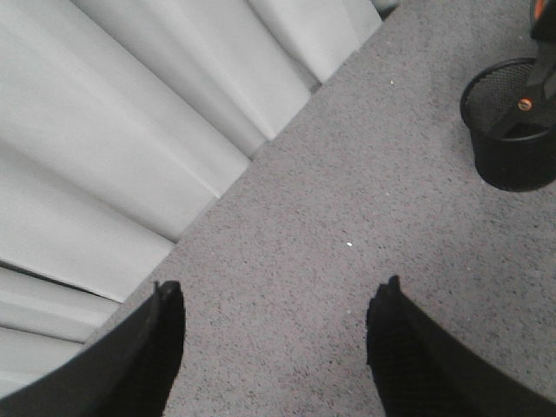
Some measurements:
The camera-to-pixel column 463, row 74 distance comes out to fifty-two centimetres.
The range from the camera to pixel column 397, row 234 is forty-six centimetres.
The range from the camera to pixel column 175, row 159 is fifty centimetres.
